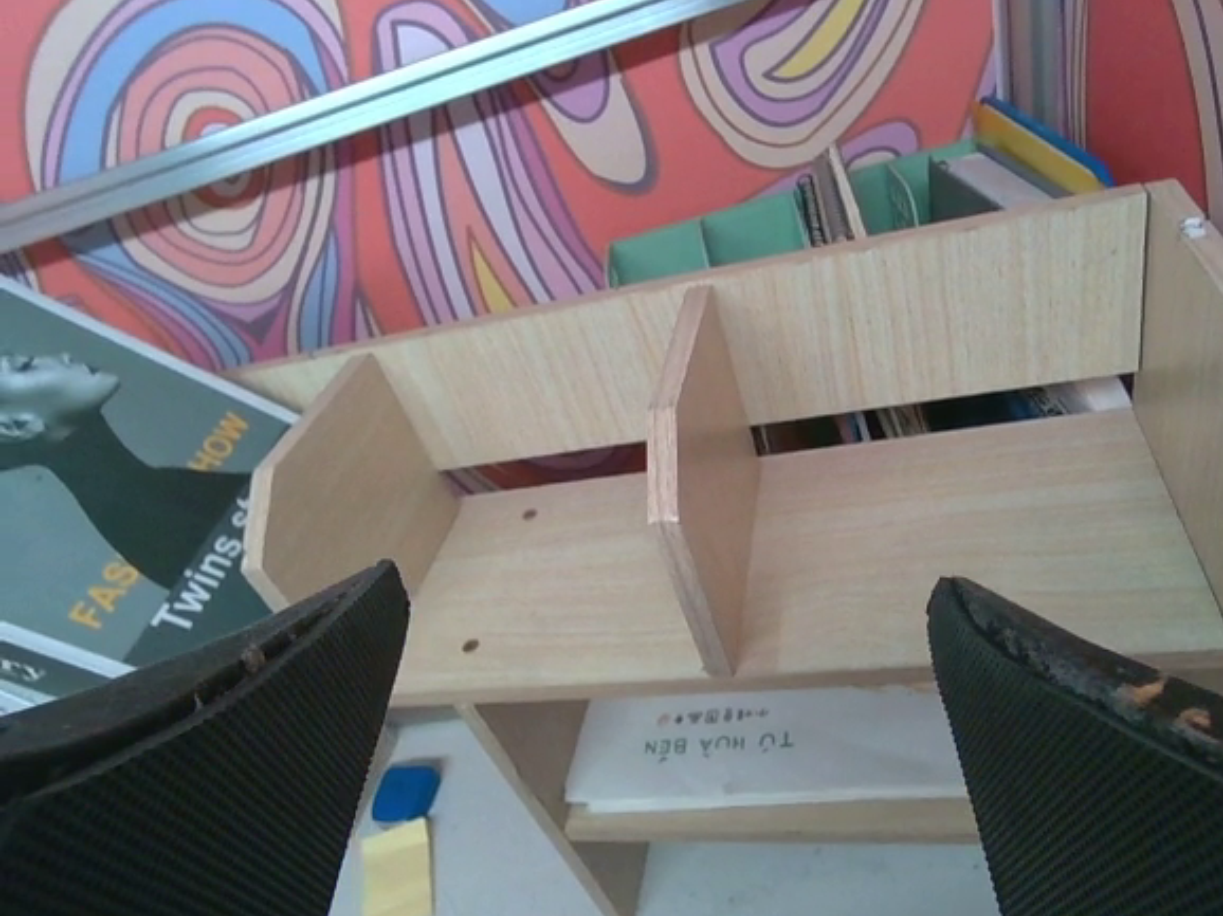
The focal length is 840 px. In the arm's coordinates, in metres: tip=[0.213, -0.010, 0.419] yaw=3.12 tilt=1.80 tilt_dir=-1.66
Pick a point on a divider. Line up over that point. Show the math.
Divider: pixel (703, 460)
Spot straight below the gripper: below the image
Offset right in the image ≈ -0.015 m
Offset up in the image ≈ 0.166 m
Image right, in the arm's axes = (cos(yaw), sin(yaw)) = (cos(3.12), sin(3.12)) = (-1.000, 0.022)
Image up, in the arm's axes = (-sin(yaw), cos(yaw)) = (-0.022, -1.000)
Move = offset right × image right + offset up × image up = -0.015 × (-1.000, 0.022) + 0.166 × (-0.022, -1.000) = (0.011, -0.166) m
Target = tip + move = (0.213, -0.010) + (0.011, -0.166) = (0.224, -0.176) m
Distance to move = √(0.011² + (-0.166)²) = 0.166 m
Lined up to begin with (within 0.02 m)? 0.166 ≥ 0.02, so no
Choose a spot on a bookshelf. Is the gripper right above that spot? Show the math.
Bookshelf: pixel (726, 568)
Spot straight below the gripper: below the image
Offset right in the image ≈ -0.017 m
Offset up in the image ≈ 0.154 m
Image right, in the arm's axes = (cos(yaw), sin(yaw)) = (cos(3.12), sin(3.12)) = (-1.000, 0.022)
Image up, in the arm's axes = (-sin(yaw), cos(yaw)) = (-0.022, -1.000)
Move = offset right × image right + offset up × image up = -0.017 × (-1.000, 0.022) + 0.154 × (-0.022, -1.000) = (0.014, -0.154) m
Target = tip + move = (0.213, -0.010) + (0.014, -0.154) = (0.227, -0.164) m
Distance to move = √(0.014² + (-0.154)²) = 0.155 m
Lined up (within 0.02 m)? 0.155 ≥ 0.02, so no
